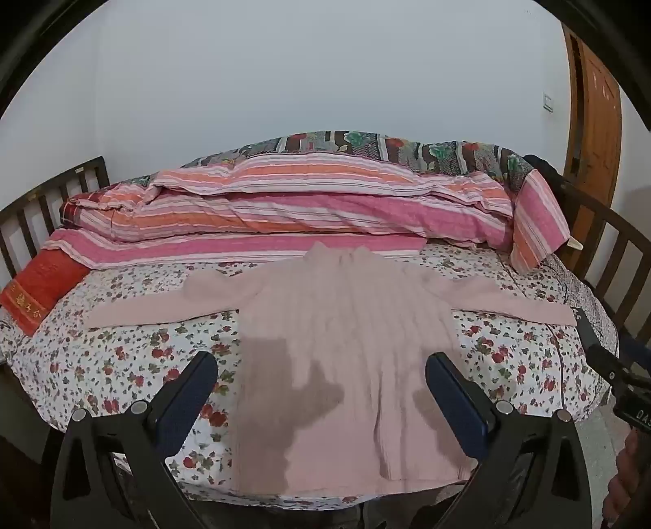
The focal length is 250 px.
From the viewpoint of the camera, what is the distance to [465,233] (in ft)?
2.070

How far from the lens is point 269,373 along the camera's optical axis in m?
0.333

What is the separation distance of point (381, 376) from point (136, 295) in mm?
539

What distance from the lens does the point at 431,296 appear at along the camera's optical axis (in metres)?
0.474

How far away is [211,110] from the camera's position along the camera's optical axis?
2.232 ft

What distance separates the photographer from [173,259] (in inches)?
22.93

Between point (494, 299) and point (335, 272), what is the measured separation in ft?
1.189

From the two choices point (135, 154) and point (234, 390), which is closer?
point (234, 390)

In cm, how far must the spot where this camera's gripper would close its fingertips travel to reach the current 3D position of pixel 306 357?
23.9

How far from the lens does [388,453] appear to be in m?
0.248

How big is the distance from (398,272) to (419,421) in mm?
346

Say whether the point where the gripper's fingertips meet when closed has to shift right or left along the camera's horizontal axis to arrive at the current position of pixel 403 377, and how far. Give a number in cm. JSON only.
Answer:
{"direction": "right", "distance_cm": 11.5}

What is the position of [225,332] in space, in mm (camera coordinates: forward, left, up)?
(394, 163, -83)

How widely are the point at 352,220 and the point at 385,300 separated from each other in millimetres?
260

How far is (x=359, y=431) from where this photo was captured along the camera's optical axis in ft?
0.903

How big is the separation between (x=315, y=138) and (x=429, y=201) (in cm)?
38.4

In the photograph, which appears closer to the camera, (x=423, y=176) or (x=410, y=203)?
(x=410, y=203)

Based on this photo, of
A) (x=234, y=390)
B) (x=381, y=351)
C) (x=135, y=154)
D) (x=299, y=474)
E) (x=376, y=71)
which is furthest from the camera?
(x=135, y=154)

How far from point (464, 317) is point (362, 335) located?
0.690ft

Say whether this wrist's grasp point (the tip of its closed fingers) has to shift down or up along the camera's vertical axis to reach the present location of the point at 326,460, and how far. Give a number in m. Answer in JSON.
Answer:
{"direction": "down", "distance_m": 0.182}

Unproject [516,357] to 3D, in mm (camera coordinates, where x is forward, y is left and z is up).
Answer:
(326, -341, -130)

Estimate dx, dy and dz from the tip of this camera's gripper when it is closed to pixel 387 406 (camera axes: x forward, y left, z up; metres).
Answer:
(0.165, -0.087, -0.129)

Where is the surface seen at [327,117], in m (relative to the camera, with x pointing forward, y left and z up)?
(0.684, -0.019, 0.539)

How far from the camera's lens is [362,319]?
421 mm

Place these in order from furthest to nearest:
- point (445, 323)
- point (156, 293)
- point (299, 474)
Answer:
point (156, 293)
point (445, 323)
point (299, 474)

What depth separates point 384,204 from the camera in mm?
605

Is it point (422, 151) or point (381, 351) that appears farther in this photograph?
point (422, 151)
